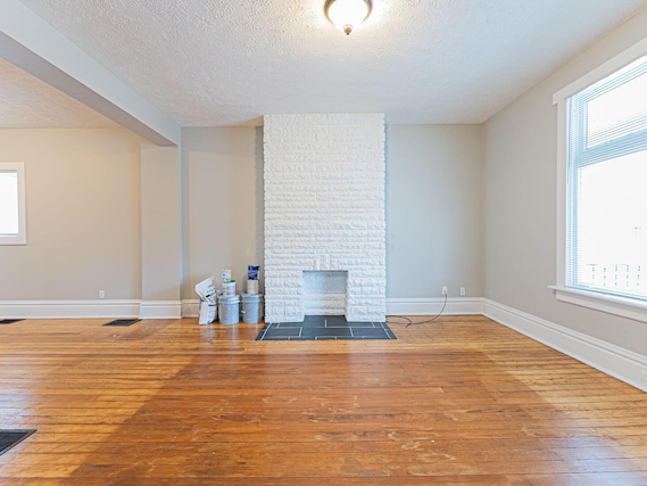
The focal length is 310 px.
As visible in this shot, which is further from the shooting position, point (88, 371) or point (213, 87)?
point (213, 87)

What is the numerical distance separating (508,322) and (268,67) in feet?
12.8

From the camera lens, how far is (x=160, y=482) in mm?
1435

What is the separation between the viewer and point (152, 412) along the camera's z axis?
201 cm

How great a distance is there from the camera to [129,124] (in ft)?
11.5

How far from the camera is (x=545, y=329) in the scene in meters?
3.20

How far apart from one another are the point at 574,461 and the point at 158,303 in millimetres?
4509

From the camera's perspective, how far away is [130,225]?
14.6ft

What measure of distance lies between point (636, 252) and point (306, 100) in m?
3.33

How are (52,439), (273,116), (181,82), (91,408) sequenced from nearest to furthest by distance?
(52,439) < (91,408) < (181,82) < (273,116)

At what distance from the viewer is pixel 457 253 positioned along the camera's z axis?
4456 millimetres

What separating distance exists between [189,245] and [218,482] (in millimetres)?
3498

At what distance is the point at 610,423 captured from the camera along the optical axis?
1.86m

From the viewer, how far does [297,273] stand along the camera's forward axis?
13.6 feet

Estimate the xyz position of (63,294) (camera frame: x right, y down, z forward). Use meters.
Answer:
(-3.68, 0.72, 4.41)

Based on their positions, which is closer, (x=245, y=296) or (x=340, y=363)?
(x=340, y=363)

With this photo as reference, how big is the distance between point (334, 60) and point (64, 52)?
212 centimetres

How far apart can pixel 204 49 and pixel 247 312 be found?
115 inches

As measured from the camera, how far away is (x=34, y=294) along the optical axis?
173 inches

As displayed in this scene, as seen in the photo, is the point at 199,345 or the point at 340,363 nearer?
the point at 340,363

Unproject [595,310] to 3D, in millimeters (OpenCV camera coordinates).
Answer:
(2260, 558, 2618)

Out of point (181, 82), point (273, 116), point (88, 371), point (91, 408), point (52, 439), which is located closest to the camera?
point (52, 439)

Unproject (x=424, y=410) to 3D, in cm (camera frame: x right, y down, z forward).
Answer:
(65, 107, 201)
